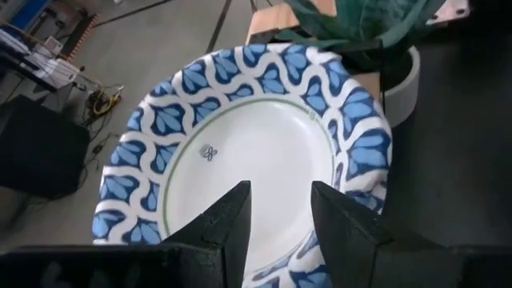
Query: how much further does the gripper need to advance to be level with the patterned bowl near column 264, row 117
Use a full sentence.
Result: The approach-axis offset between the TCP and the patterned bowl near column 264, row 117 is 4.1 in.
